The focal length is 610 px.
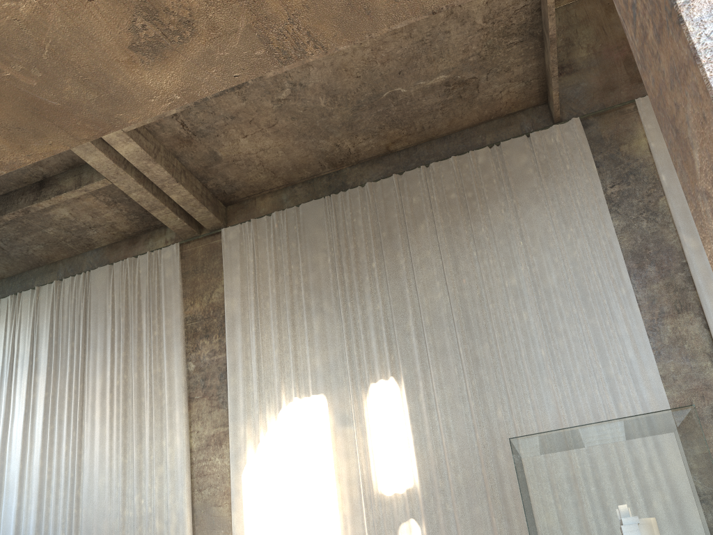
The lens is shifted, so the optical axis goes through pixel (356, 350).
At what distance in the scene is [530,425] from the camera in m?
10.1

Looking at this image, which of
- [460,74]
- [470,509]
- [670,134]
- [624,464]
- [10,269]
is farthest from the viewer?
[624,464]

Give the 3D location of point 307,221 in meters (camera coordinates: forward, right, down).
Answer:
(12.85, -1.03, -2.70)

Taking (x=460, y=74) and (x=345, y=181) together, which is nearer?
(x=460, y=74)

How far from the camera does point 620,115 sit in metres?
11.4

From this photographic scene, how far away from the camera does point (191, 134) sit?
38.3 feet

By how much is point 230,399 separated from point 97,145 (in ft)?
17.2

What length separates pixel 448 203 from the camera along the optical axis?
11861 millimetres

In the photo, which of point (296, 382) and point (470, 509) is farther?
point (296, 382)

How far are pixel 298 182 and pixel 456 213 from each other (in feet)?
12.3

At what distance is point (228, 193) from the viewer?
13.5 meters

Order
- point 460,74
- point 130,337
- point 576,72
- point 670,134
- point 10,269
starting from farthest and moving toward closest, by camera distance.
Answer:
point 10,269 → point 130,337 → point 576,72 → point 460,74 → point 670,134

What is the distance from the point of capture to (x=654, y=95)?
8.70 feet

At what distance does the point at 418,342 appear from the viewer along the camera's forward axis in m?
11.2

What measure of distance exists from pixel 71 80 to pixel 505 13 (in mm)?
8629

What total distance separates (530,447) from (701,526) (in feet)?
48.1

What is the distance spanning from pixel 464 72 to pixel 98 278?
30.4 ft

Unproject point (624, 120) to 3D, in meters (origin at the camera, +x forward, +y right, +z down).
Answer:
(11.36, 4.97, -4.27)

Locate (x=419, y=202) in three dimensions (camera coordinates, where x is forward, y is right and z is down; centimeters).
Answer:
(1211, 125, -292)

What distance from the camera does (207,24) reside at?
3.21m

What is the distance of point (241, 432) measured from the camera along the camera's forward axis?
11846 millimetres

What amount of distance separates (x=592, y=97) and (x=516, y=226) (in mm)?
3030

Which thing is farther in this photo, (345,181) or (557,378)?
(345,181)
